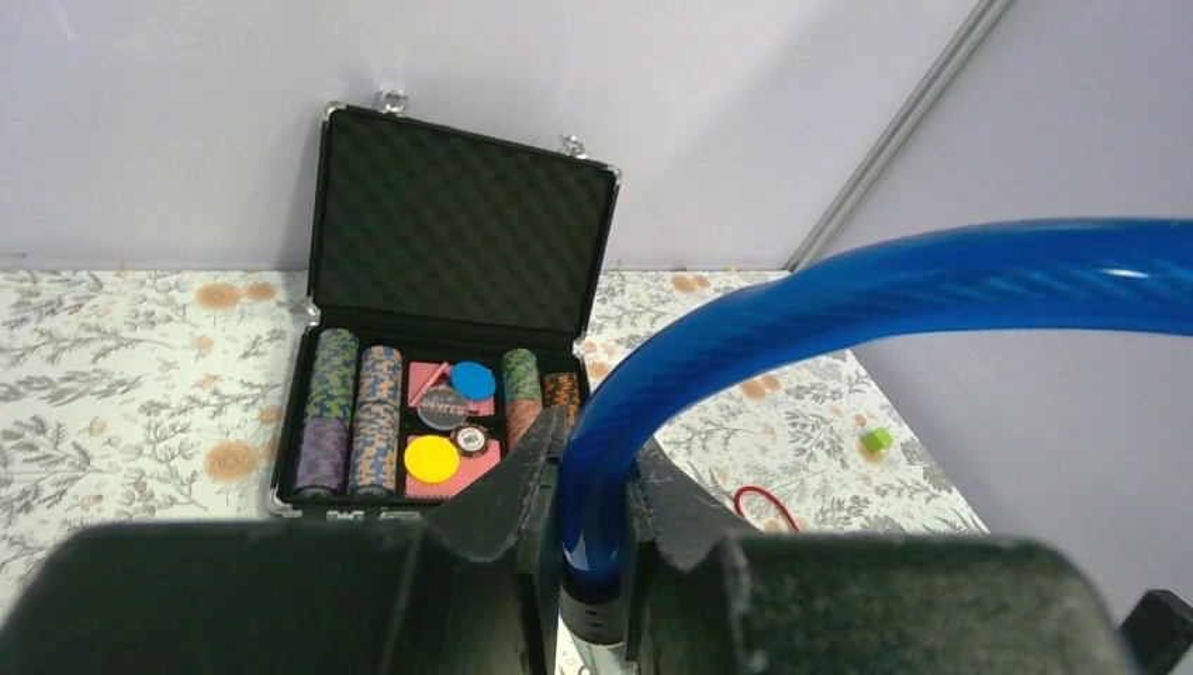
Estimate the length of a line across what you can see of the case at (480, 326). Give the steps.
Real span ≈ 29.4 cm
Edges: (308, 301), (581, 341)
Apparent span = sqrt((581 - 308)^2 + (341 - 301)^2) = 276 px
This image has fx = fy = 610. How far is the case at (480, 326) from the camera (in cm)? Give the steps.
Distance from the camera = focal length * real span / apparent span = 610 * 29.4 / 276 = 65.0 cm
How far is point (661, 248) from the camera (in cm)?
91.6
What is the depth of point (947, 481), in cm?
83.9
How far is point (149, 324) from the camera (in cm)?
58.3
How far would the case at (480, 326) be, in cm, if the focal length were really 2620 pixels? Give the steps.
Distance from the camera = focal length * real span / apparent span = 2620 * 29.4 / 276 = 279.1 cm
